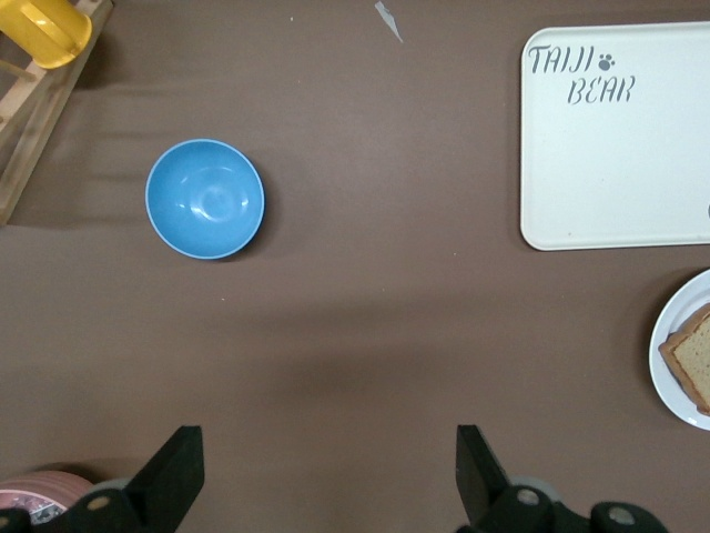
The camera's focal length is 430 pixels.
Question: Let's figure out how wide the blue bowl is. Answer in centimeters.
Answer: 13.2

Question: depth of the blue bowl
Answer in centimeters.
Answer: 52.3

